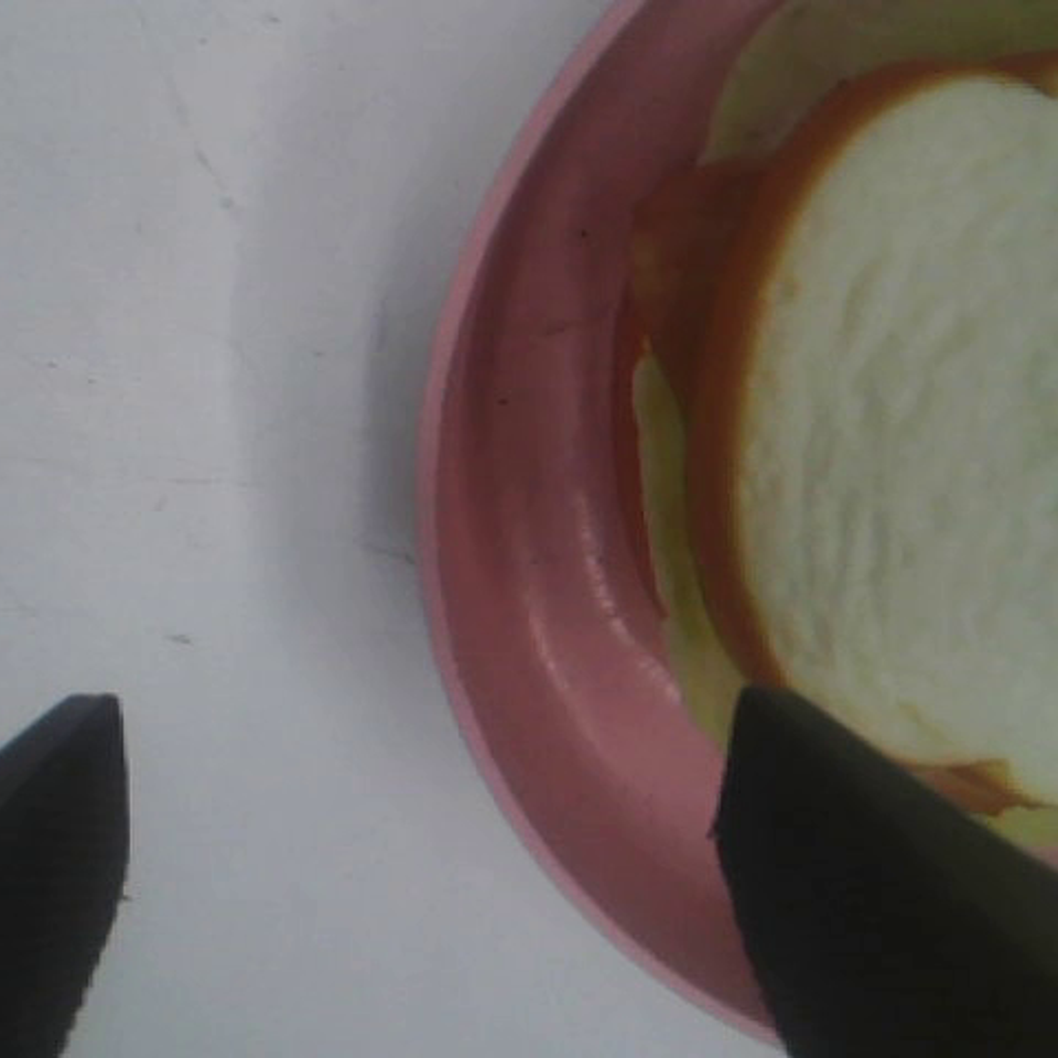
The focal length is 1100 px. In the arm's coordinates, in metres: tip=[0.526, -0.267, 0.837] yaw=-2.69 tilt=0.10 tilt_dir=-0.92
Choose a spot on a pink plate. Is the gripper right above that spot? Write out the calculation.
Pink plate: pixel (547, 622)
Where the gripper would land: (423, 586)
Offset right in the picture: about 0.023 m
Offset up in the picture: about -0.013 m
Picture right, in the arm's axes = (cos(yaw), sin(yaw)) = (cos(-2.69), sin(-2.69)) = (-0.900, -0.436)
Picture up, in the arm's axes = (-sin(yaw), cos(yaw)) = (0.436, -0.900)
Move = offset right * picture right + offset up * picture up = 0.023 * (-0.900, -0.436) + (-0.013) * (0.436, -0.900) = (-0.026, 0.002) m
Goal = tip + move = (0.526, -0.267) + (-0.026, 0.002) = (0.500, -0.265) m
Length of the move = sqrt((-0.026)^2 + 0.002^2) = 0.026 m
Lined up (within 0.02 m)? 0.026 >= 0.02, so no
